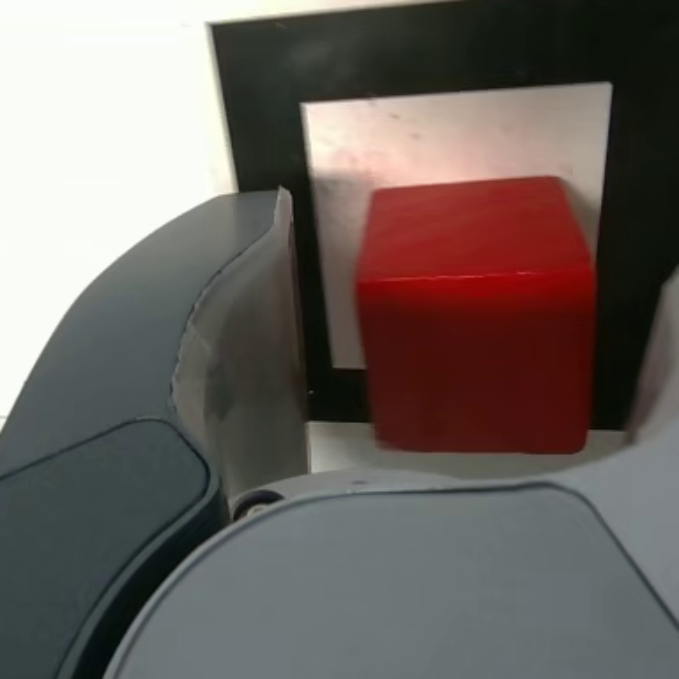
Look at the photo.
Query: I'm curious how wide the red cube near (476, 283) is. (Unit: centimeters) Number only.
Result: 3.8
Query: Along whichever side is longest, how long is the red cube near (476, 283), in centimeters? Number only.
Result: 5.4
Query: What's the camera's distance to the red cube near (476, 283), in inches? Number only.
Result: 4.4
